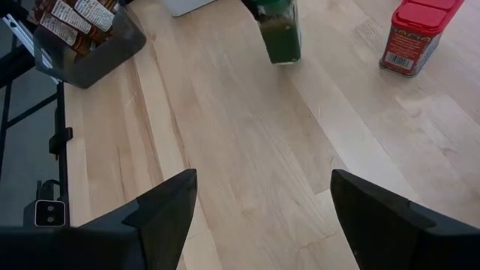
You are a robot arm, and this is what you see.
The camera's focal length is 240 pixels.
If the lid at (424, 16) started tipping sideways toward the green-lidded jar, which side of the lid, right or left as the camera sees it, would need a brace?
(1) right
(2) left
(2)
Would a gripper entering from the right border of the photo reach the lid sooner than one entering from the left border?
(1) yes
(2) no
(1)
